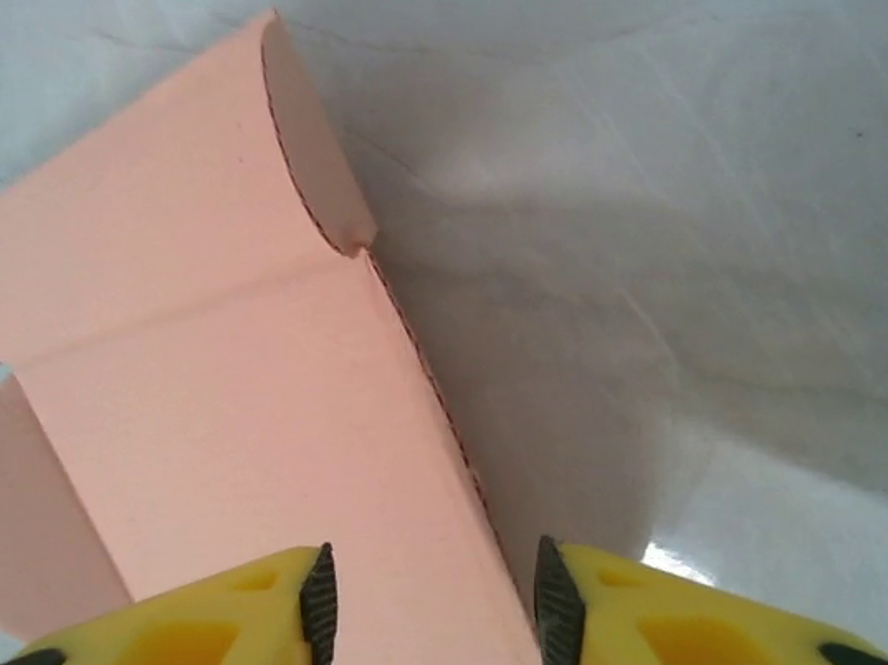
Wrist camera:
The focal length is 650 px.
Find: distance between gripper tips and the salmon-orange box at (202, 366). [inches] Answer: About 3.4 inches
